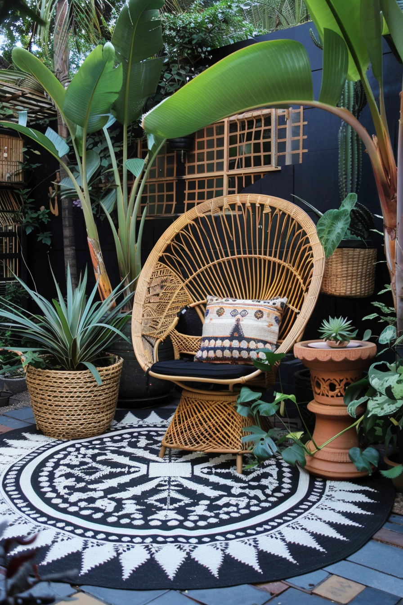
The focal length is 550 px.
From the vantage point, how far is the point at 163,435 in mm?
2971

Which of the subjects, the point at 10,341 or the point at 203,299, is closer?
the point at 203,299

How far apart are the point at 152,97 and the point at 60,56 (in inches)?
30.5

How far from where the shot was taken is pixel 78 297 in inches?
120

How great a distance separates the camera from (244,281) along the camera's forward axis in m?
3.53

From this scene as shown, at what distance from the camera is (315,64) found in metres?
3.35

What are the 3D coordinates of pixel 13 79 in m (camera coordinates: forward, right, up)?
(4.24, -1.45, 1.72)

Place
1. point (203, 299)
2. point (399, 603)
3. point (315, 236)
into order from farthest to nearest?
point (203, 299), point (315, 236), point (399, 603)

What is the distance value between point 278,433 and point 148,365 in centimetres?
82

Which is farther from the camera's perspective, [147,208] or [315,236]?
[147,208]

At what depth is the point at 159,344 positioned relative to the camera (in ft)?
11.1

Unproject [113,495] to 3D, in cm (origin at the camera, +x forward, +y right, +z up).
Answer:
(222, -36, -78)

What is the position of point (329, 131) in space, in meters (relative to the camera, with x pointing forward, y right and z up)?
(3.28, 0.76, 1.02)

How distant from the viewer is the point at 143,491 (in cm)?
226

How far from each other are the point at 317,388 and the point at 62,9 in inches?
130

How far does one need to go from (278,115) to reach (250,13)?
5079 millimetres

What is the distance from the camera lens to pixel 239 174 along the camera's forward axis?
371 centimetres

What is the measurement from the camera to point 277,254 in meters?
3.20

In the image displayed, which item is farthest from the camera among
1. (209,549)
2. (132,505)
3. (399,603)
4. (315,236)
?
(315,236)

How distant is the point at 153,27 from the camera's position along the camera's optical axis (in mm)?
3402

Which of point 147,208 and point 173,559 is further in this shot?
point 147,208

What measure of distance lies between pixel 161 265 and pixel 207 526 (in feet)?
5.31

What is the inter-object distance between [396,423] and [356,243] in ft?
3.49
